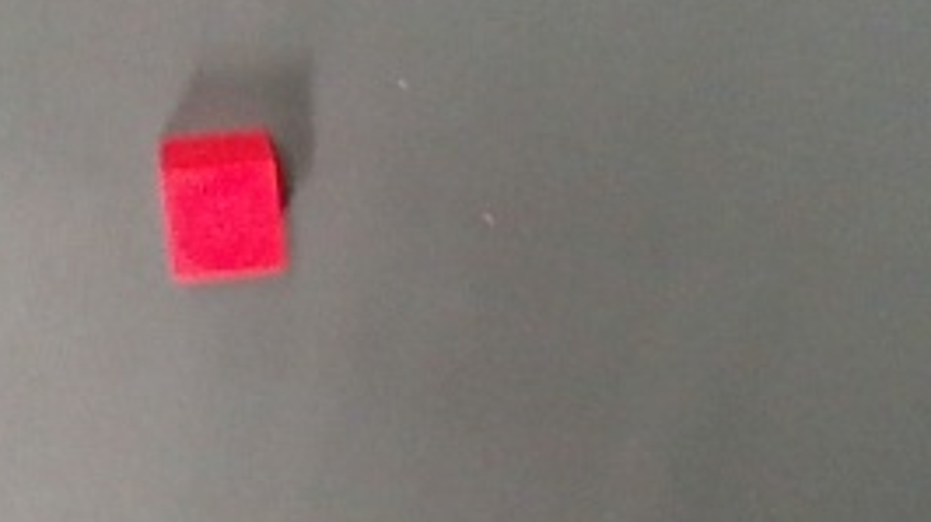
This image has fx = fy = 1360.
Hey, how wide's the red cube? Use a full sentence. A gripper closing on the red cube needs an opening of about 3.5 cm.
